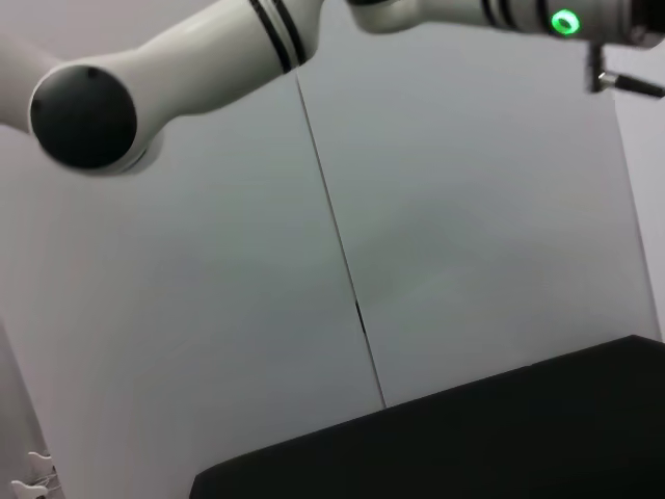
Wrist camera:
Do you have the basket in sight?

no

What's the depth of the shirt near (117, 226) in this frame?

not in this picture

At which pixel can you see the pale wall, and how far away, in cm?

(468, 230), 83.2 centimetres

What's the distance from my viewpoint to the spot at pixel (408, 221)?

81.6 centimetres

Depth of the spot at pixel (40, 422) from the viewer?

77.8 centimetres

